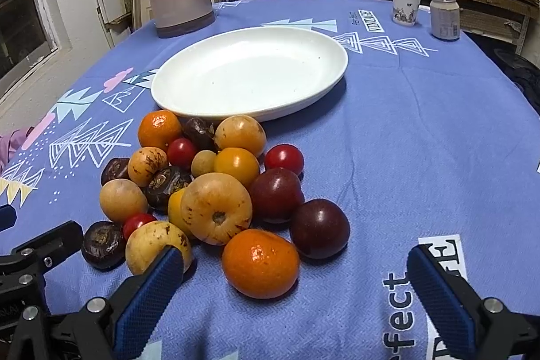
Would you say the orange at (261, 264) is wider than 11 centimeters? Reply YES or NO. NO
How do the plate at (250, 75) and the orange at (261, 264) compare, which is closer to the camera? the orange
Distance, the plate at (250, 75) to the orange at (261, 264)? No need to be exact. about 28 centimeters
